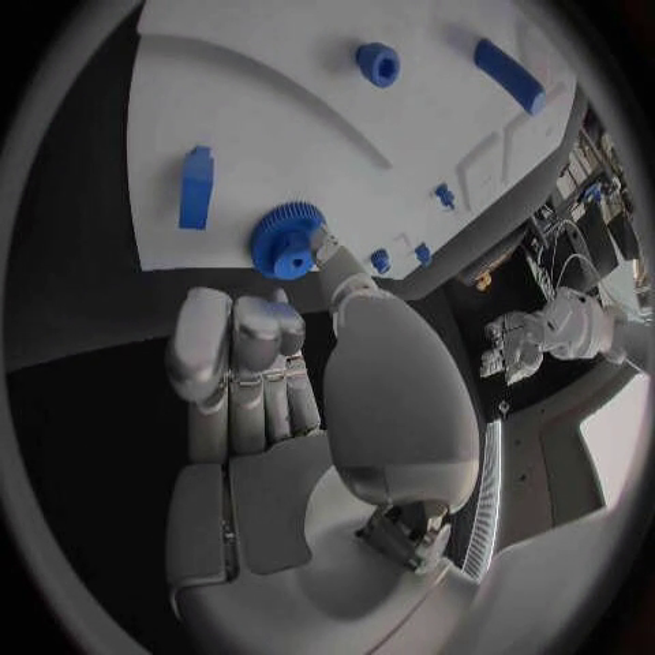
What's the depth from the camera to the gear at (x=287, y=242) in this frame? 11.6 centimetres
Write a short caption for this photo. Robot hand reaching for blue parts
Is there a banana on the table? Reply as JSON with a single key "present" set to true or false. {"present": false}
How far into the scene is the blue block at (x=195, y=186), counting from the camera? 5.2 centimetres
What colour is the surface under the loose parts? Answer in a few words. White or light grey
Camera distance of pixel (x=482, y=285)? 151.3 centimetres
